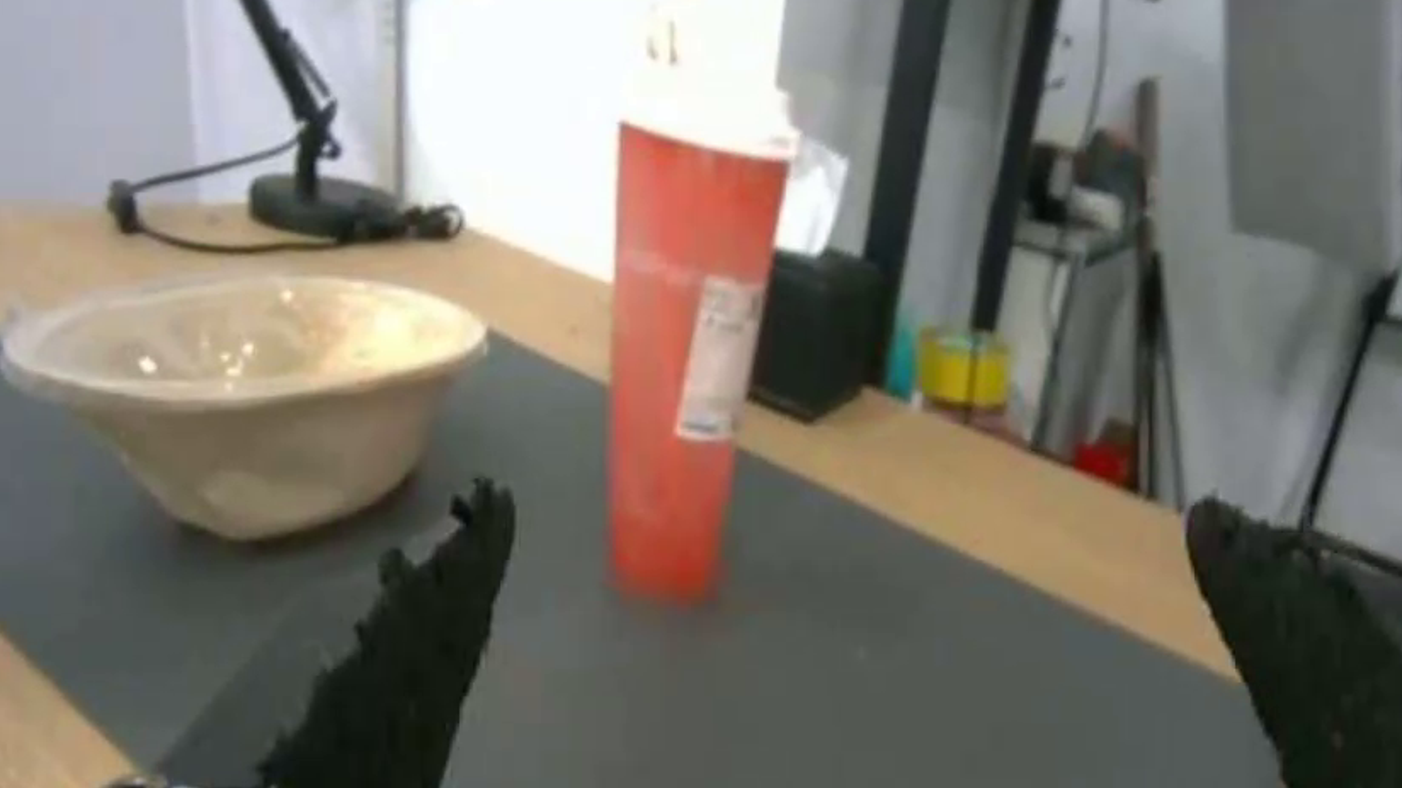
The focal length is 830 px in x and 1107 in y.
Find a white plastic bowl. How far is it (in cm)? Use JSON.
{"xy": [267, 402], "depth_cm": 33.4}
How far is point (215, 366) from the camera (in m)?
0.420
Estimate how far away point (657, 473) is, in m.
0.389
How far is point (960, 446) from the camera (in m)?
0.671
